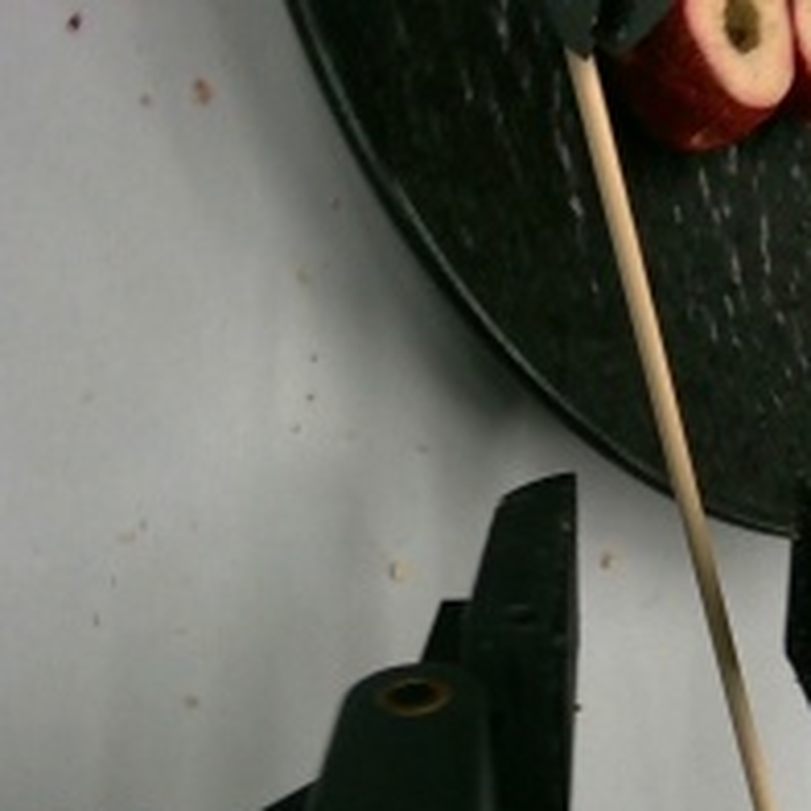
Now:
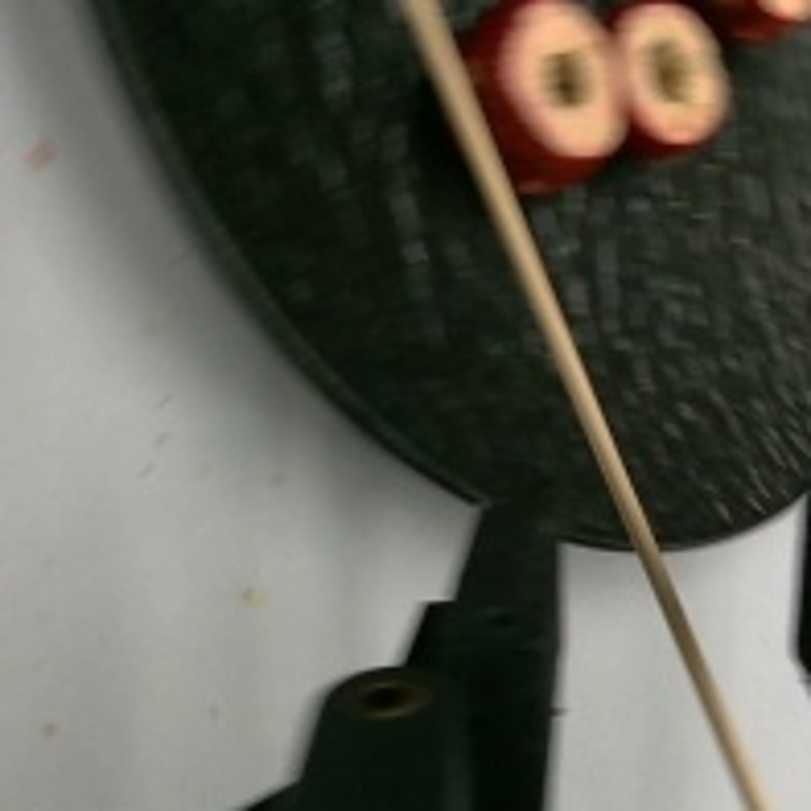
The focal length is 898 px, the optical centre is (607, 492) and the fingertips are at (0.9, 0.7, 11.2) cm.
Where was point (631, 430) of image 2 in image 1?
[787, 408]
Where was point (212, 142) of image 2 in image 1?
[381, 72]
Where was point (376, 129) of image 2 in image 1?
[539, 74]
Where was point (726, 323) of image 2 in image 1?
out of view
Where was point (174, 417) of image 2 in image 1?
[325, 374]
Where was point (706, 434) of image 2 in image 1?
out of view
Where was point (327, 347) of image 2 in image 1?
[490, 299]
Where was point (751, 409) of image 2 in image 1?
out of view
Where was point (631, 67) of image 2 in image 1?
[801, 14]
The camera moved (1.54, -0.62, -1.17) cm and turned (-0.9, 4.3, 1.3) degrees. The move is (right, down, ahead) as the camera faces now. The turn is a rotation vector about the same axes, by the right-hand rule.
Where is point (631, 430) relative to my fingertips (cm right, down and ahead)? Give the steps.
In image 1: (787, 408)
Lens distortion: small
With the camera's turn undone = (787, 408) rotated by (0.9, -4.3, -1.3) degrees = (716, 392)
Disparity in x = 716 − 631 = 85 px
Pixels from centre = 716 − 607 = 109 px
Depth = (focal length × move right − pixels from centre × move ahead) ÷ disparity = (898 × 1.54 − 109 × (-1.17)) ÷ 85 = (1382.92 − (-127.53)) ÷ 85 = 1510.45 ÷ 85 = 17.8 cm
Right of the camera = (x − centre x) × depth ÷ focal length = (631 − 607) × 17.8 ÷ 898 = 0.5 cm
Down from the camera = (y − centre y) × depth ÷ focal length = (430 − 492) × 17.8 ÷ 898 = -1.2 cm
From the fingertips = (right, down, depth) − fingertips = (0.5, -1.2, 17.8) − (0.9, 0.7, 11.2) = (-0.4, -1.9, 6.6) cm
Between the fingers? no
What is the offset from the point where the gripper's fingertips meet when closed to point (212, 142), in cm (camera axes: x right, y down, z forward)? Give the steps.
In image 1: (381, 72)
Lens distortion: small
With the camera's turn undone = (381, 72) rotated by (0.9, -4.3, -1.3) degrees = (296, 51)
Disparity in y = 51 − 142 = -91 px
Pixels from centre = 51 − 492 = -441 px
Depth = (focal length × move down − pixels from centre × move ahead) ÷ disparity = (898 × (-0.62) − (-441) × (-1.17)) ÷ (-91) = (-556.76 − 515.97) ÷ (-91) = -1072.73 ÷ (-91) = 11.8 cm
Right of the camera = (x − centre x) × depth ÷ focal length = (212 − 607) × 11.8 ÷ 898 = -5.2 cm
Down from the camera = (y − centre y) × depth ÷ focal length = (142 − 492) × 11.8 ÷ 898 = -4.6 cm
From the fingertips = (right, down, depth) − fingertips = (-5.2, -4.6, 11.8) − (0.9, 0.7, 11.2) = (-6.1, -5.3, 0.6) cm
Between the fingers? no
